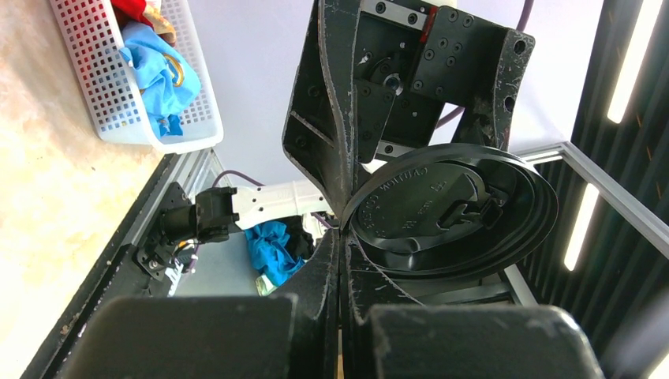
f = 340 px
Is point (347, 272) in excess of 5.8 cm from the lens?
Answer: yes
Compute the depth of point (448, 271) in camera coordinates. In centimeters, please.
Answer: Close to 17.9 cm.
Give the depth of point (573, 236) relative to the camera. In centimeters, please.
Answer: Somewhere near 311.3 cm.
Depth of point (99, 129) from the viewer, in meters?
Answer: Around 0.495 m.
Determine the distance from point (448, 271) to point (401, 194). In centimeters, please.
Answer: approx 5.4 cm
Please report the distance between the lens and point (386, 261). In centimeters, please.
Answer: Roughly 17.6 cm.
